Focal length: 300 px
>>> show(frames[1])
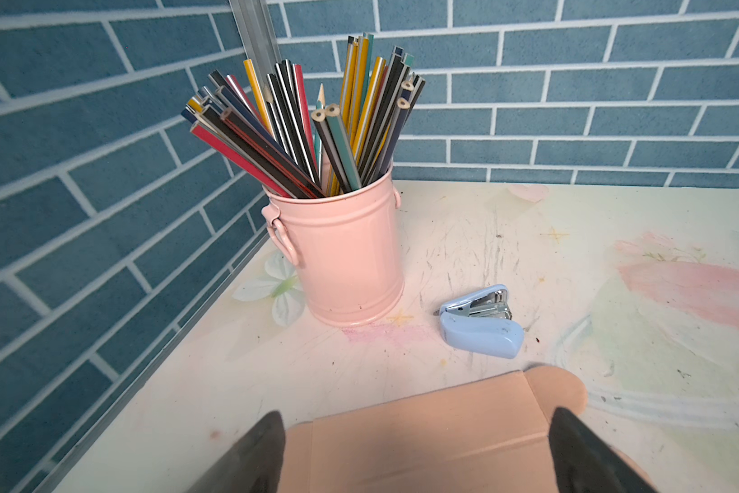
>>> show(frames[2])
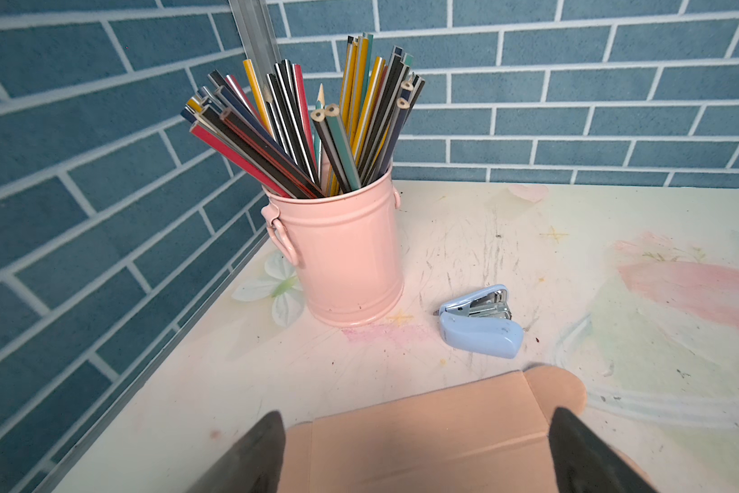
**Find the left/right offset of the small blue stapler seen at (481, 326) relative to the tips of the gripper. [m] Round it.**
right by 0.05 meters

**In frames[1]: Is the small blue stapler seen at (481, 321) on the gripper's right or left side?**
right

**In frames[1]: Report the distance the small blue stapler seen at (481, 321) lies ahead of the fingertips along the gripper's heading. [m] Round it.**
0.12 meters

